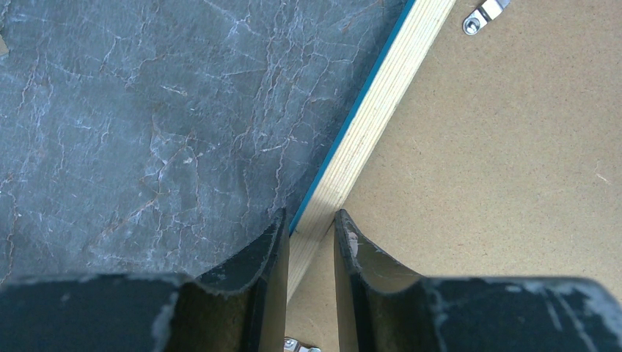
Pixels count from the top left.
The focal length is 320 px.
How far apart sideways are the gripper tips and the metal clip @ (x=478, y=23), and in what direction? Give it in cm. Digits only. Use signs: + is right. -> 7
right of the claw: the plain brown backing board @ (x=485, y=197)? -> yes
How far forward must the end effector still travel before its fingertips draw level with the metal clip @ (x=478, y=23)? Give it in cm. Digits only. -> 5
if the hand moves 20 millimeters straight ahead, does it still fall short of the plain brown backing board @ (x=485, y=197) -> no
